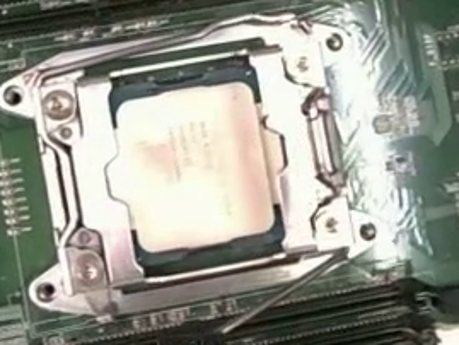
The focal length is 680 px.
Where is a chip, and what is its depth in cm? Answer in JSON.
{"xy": [193, 149], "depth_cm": 18.7}
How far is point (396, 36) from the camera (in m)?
0.201
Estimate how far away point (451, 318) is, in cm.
18.2
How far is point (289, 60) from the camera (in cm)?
19.2
